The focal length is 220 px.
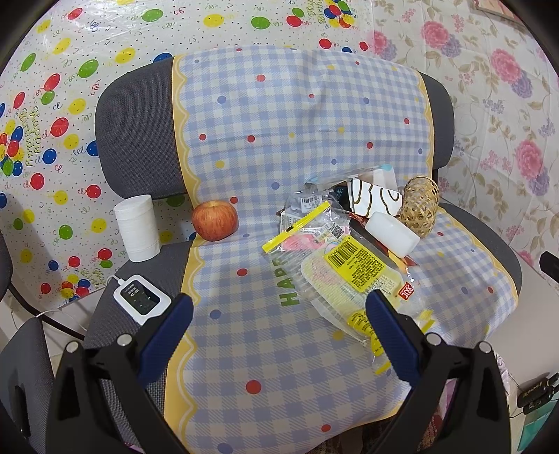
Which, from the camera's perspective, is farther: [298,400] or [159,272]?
[159,272]

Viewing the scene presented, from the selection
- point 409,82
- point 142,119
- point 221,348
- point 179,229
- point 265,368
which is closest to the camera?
point 265,368

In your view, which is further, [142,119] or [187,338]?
[142,119]

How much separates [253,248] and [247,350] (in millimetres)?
176

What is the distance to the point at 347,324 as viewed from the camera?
0.717ft

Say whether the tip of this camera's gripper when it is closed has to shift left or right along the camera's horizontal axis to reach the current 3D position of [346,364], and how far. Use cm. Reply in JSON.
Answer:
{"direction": "right", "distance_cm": 6.9}

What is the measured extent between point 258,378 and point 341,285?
0.140 metres

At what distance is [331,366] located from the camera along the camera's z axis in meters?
0.184

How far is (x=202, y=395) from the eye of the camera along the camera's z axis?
0.164 meters

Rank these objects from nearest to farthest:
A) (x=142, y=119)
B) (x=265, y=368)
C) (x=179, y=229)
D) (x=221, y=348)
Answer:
(x=265, y=368) → (x=221, y=348) → (x=142, y=119) → (x=179, y=229)

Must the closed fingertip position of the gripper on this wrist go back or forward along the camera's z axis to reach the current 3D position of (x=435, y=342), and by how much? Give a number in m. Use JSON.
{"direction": "back", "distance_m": 0.072}

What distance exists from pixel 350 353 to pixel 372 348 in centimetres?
2.4

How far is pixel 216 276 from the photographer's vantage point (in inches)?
12.06

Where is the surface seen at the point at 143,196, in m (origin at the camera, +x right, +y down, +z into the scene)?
(-0.246, -0.072, 0.330)

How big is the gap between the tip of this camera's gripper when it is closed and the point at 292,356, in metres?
0.115

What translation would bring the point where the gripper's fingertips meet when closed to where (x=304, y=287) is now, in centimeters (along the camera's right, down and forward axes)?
(3.3, 3.1, 14.1)

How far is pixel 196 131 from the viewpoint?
1.039 feet

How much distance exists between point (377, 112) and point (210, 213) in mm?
395

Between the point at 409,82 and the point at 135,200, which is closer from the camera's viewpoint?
the point at 135,200

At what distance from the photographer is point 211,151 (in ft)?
1.107

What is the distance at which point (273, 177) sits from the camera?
386 millimetres

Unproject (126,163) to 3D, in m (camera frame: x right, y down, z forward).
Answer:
(-0.278, -0.133, 0.306)

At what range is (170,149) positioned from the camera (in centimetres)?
31.9

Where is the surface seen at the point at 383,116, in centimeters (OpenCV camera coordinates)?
(22.5, -25.6, 37.1)

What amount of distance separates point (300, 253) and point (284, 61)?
0.336 m

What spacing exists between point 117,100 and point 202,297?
0.388m

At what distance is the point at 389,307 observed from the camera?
3.41 inches
